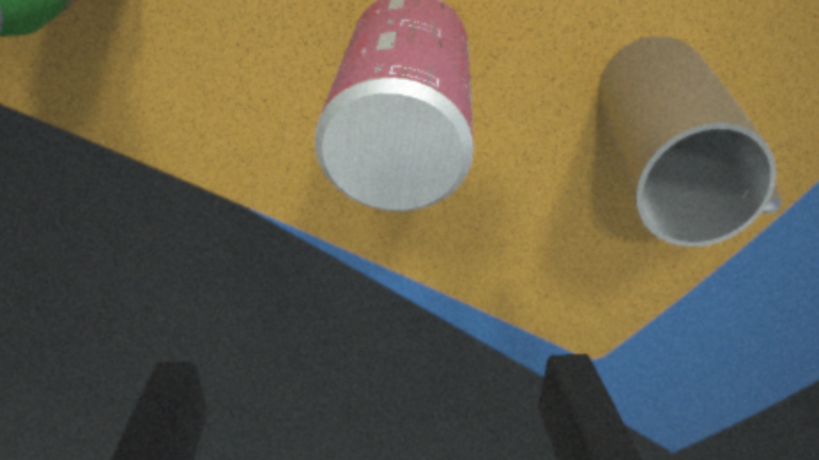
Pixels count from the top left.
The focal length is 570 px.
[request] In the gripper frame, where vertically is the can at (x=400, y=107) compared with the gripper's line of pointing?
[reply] Jog 5.9 centimetres up.
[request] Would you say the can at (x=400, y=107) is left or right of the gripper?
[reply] It's right for the can at (x=400, y=107).
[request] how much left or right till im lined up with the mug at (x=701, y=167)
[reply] About 19.6 centimetres to the right, I think.
